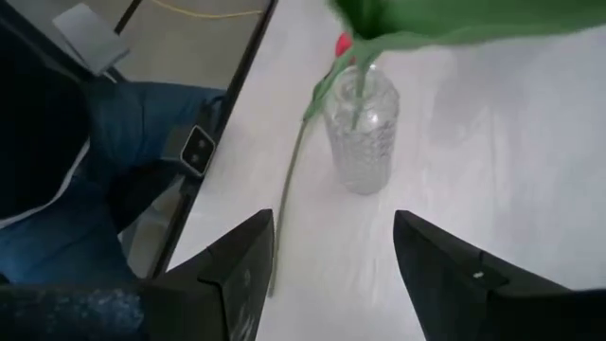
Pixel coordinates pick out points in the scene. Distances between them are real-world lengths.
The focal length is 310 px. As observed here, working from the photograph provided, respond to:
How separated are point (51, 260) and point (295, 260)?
1.824 feet

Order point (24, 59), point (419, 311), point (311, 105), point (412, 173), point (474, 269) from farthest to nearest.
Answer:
point (24, 59), point (311, 105), point (412, 173), point (419, 311), point (474, 269)

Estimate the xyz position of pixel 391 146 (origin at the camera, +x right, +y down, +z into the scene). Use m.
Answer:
(0.068, -0.022, 0.247)

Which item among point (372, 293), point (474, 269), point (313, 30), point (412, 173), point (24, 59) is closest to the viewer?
point (474, 269)

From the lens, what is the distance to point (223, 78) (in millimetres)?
1598

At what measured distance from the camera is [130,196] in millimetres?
754

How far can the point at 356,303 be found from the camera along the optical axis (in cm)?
26.4

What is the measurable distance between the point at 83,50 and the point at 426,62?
728 millimetres

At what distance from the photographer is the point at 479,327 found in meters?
0.06

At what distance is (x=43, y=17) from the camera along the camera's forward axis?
2.615ft

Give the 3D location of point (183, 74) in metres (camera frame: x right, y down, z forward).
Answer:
(-0.683, -0.547, 1.668)

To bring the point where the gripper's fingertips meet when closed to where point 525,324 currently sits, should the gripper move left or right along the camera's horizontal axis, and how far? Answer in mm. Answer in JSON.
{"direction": "right", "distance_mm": 25}

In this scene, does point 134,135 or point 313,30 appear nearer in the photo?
point 313,30

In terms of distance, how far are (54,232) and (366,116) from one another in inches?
26.21

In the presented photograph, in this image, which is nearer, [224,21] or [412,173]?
[412,173]

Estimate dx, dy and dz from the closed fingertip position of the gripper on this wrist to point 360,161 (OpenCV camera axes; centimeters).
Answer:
(2.9, -2.8, 12.0)

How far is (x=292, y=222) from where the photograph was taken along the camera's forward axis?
306 mm

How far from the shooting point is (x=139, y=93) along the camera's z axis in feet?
2.37

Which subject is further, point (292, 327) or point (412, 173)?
point (412, 173)

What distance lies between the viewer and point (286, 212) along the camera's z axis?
1.022ft

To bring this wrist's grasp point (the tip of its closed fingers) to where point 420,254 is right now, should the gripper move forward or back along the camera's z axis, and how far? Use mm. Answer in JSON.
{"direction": "back", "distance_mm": 25}

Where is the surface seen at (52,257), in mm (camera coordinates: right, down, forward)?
(-483, 157, 572)

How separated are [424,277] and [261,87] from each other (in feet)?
1.14

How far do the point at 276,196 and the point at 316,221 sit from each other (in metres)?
0.05

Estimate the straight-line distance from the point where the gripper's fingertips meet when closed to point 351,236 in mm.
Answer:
187

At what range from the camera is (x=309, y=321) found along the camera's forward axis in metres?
0.27

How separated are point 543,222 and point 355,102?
204mm
